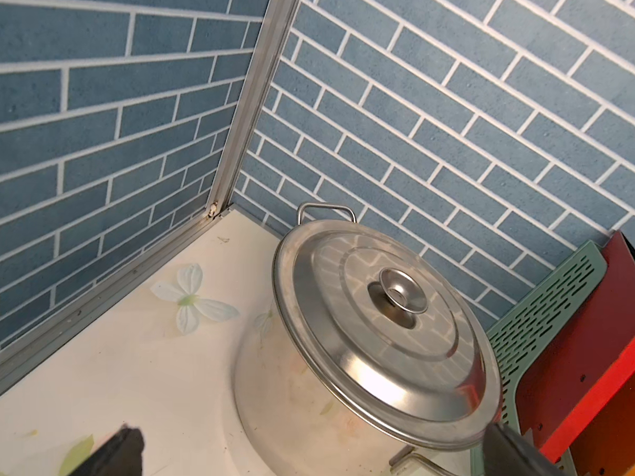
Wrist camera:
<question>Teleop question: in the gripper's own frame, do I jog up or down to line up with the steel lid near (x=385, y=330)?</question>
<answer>down</answer>
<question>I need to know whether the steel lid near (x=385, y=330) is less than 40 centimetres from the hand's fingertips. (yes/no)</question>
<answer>yes</answer>
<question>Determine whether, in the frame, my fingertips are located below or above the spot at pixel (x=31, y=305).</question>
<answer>below</answer>
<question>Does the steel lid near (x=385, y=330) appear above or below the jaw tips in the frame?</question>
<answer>above</answer>
